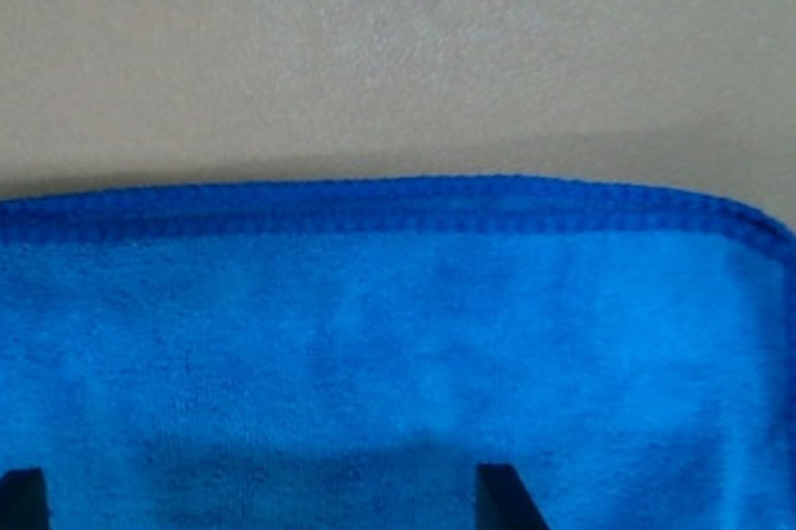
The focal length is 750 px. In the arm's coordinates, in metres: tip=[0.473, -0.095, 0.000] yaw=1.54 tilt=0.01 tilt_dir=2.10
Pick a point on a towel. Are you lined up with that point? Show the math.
Towel: at (268, 324)
Spot straight below the gripper: (262, 482)
Offset right in the image ≈ 0.003 m
Offset up in the image ≈ 0.037 m
Image right, in the arm's axes = (cos(yaw), sin(yaw)) = (cos(1.54), sin(1.54)) = (0.031, 1.000)
Image up, in the arm's axes = (-sin(yaw), cos(yaw)) = (-1.000, 0.031)
Move = offset right × image right + offset up × image up = 0.003 × (0.031, 1.000) + 0.037 × (-1.000, 0.031) = (-0.037, 0.004) m
Target = tip + move = (0.473, -0.095) + (-0.037, 0.004) = (0.436, -0.091) m
Length of the move = √((-0.037)² + 0.004²) = 0.037 m
Lined up (within 0.02 m)? 0.037 ≥ 0.02, so no
